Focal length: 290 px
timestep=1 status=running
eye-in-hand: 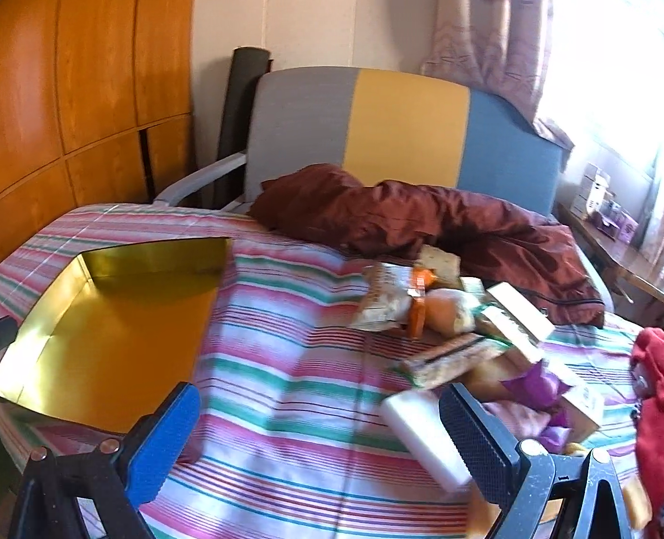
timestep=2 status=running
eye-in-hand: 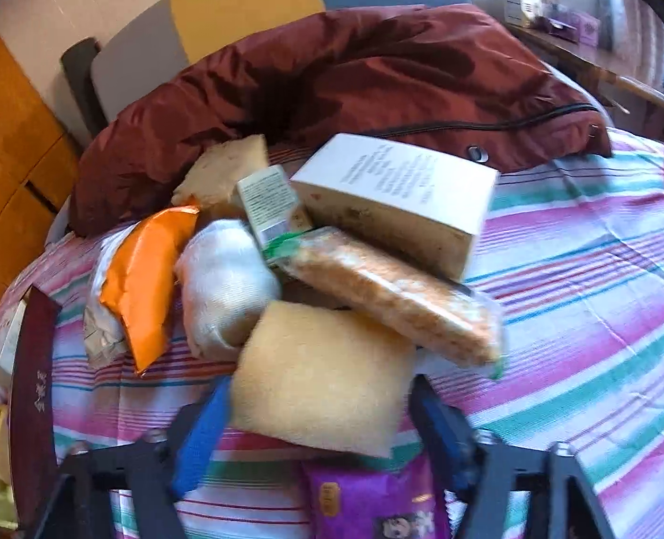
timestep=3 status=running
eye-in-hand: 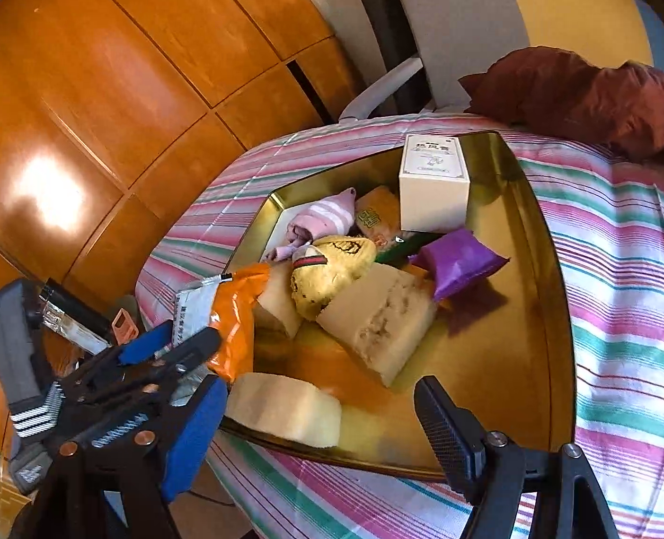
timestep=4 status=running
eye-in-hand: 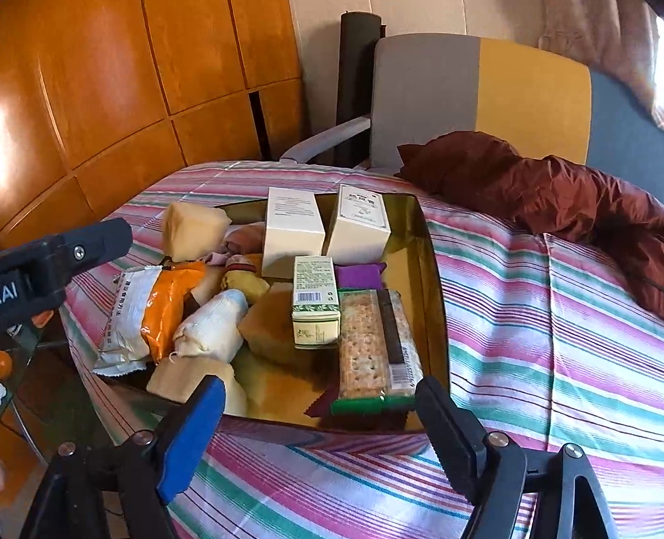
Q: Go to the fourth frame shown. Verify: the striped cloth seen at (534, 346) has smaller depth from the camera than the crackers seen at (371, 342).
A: No.
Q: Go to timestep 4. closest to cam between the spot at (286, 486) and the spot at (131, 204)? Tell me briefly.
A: Pretty sure it's the spot at (286, 486).
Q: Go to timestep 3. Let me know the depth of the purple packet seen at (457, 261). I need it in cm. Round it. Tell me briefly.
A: Roughly 17 cm.
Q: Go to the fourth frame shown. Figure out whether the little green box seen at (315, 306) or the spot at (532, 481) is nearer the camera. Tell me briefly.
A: Looks like the spot at (532, 481).
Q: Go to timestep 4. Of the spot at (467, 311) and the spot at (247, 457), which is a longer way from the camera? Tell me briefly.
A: My answer is the spot at (467, 311).
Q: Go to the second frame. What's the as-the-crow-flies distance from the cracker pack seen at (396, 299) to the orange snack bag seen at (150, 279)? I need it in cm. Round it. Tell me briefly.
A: Roughly 14 cm in a straight line.
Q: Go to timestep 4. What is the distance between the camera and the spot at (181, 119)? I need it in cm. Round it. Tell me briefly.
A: Roughly 83 cm.
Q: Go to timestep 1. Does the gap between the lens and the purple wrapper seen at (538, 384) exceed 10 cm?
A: Yes.
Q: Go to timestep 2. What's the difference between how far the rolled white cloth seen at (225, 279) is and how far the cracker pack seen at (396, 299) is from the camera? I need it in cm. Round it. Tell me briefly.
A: Something like 3 cm.
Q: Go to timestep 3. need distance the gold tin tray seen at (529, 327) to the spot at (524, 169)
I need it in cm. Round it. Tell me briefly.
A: Looks like 18 cm.
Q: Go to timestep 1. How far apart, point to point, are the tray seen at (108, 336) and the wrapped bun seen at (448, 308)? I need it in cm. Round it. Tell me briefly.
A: Just about 40 cm.
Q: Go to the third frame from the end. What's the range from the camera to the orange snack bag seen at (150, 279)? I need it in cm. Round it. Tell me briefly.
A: It's 15 cm away.
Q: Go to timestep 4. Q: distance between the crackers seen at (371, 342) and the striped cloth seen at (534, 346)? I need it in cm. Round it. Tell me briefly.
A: I get 17 cm.
